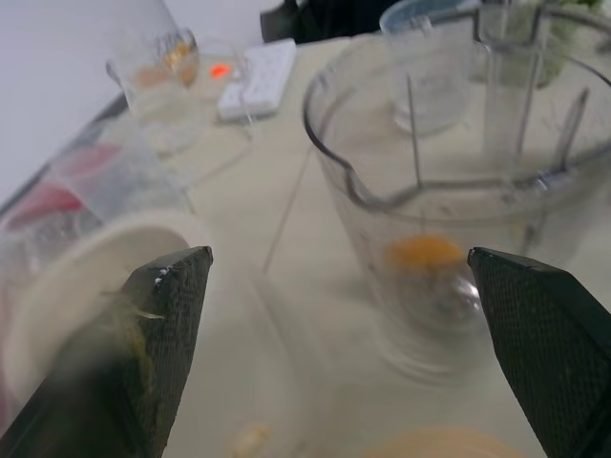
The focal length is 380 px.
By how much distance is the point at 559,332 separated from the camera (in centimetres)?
6.5

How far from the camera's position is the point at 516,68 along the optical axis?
179 mm

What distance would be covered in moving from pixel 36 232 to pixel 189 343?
44.1 cm

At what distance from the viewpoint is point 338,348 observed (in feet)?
0.902

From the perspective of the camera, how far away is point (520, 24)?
167mm

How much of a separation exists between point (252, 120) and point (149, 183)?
7.24 inches

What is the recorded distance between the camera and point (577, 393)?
6.1 centimetres

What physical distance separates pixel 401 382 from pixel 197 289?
0.672 feet

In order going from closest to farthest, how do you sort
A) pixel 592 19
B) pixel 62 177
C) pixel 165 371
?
pixel 165 371 < pixel 592 19 < pixel 62 177

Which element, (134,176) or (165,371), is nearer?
(165,371)

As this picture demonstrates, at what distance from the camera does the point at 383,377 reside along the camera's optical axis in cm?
25.5

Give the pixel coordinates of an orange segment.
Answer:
(425, 252)

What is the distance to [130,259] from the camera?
19.2 centimetres

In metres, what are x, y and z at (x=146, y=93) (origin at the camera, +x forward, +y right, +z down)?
(0.477, -0.199, -0.174)

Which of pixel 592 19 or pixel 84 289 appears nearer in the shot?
pixel 592 19

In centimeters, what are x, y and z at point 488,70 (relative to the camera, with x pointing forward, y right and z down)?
(18.7, 9.4, -8.1)

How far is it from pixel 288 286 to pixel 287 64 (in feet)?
1.241

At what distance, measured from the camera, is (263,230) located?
0.372 meters
